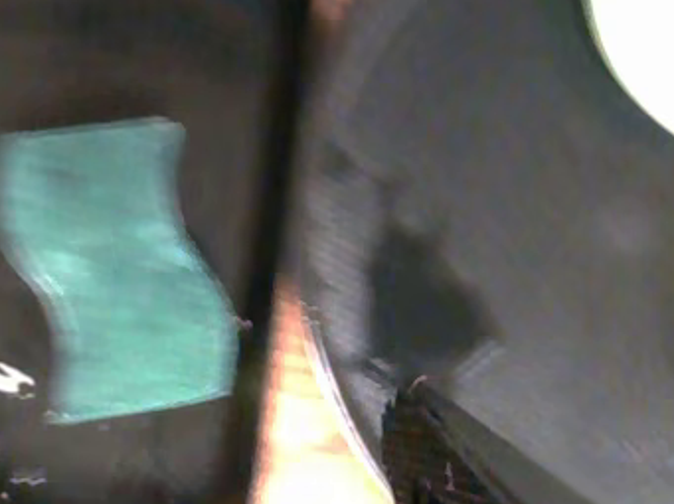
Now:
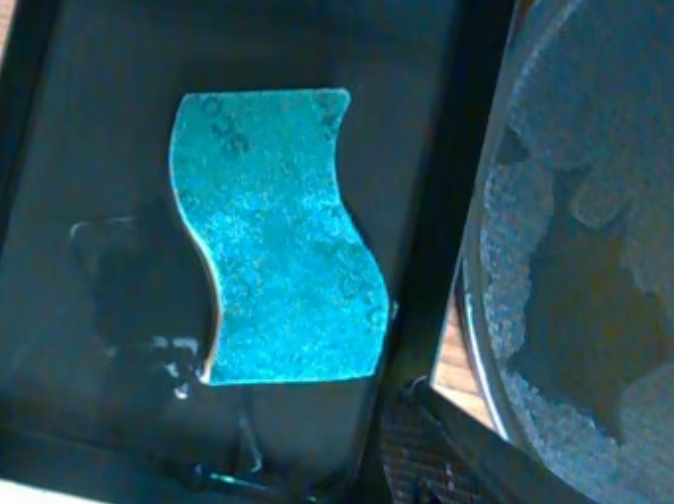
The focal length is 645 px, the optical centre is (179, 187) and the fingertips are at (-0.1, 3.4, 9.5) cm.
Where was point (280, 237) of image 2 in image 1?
[118, 271]
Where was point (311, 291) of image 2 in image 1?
[153, 320]
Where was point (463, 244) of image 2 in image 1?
[298, 260]
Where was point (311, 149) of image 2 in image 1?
[144, 182]
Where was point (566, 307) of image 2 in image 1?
[403, 306]
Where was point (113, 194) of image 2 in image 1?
out of view
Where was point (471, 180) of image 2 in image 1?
[287, 199]
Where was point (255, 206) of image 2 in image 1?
[91, 242]
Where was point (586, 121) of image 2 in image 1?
[405, 135]
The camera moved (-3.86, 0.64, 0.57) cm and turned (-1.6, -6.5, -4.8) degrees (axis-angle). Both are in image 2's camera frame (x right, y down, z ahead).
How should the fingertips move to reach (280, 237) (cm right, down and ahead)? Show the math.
Match in image 1: (118, 271)
Lens distortion: small
With the camera's turn undone = (118, 271) rotated by (1.6, 6.5, 4.8) degrees = (185, 250)
Shift in x = 185 − 280 = -95 px
Pixels from centre = 185 − 179 = 6 px
Depth = (focal length × move right − pixels from centre × move ahead) ÷ shift = (645 × (-3.86) − 6 × 0.57) ÷ (-95) = (-2489.7 − 3.42) ÷ (-95) = -2493.12 ÷ (-95) = 26.2 cm
Right of the camera = (x − centre x) × depth ÷ focal length = (280 − 179) × 26.2 ÷ 645 = 4.1 cm
Down from the camera = (y − centre y) × depth ÷ focal length = (237 − 187) × 26.2 ÷ 645 = 2.0 cm
From the fingertips = (right, down, depth) − fingertips = (4.1, 2.0, 26.2) − (-0.1, 3.4, 9.5) = (4.2, -1.4, 16.7) cm
Between the fingers? no
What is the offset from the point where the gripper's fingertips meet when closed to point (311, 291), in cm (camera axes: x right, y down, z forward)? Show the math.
Match in image 1: (153, 320)
Lens distortion: small
With the camera's turn undone = (153, 320) rotated by (1.6, 6.5, 4.8) degrees = (216, 302)
Shift in x = 216 − 311 = -95 px
Pixels from centre = 216 − 179 = 37 px
Depth = (focal length × move right − pixels from centre × move ahead) ÷ shift = (645 × (-3.86) − 37 × 0.57) ÷ (-95) = (-2489.7 − 21.09) ÷ (-95) = -2510.79 ÷ (-95) = 26.4 cm
Right of the camera = (x − centre x) × depth ÷ focal length = (311 − 179) × 26.4 ÷ 645 = 5.4 cm
Down from the camera = (y − centre y) × depth ÷ focal length = (291 − 187) × 26.4 ÷ 645 = 4.3 cm
From the fingertips = (right, down, depth) − fingertips = (5.4, 4.3, 26.4) − (-0.1, 3.4, 9.5) = (5.5, 0.9, 16.9) cm
Between the fingers? no
